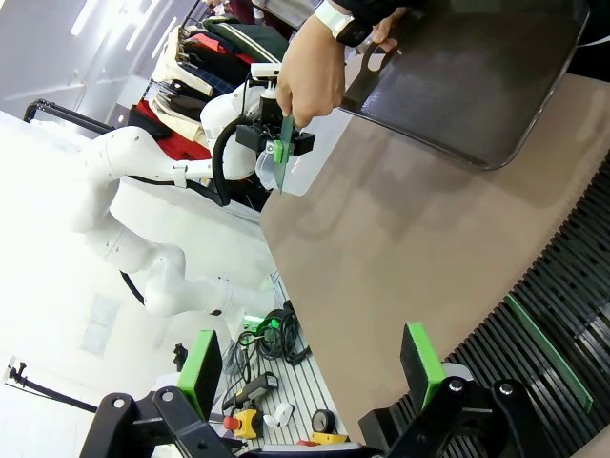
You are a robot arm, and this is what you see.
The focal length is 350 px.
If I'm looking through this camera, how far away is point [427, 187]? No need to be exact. About 50 centimetres.
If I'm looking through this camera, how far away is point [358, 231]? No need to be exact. Around 61 centimetres.
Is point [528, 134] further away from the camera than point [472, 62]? No.
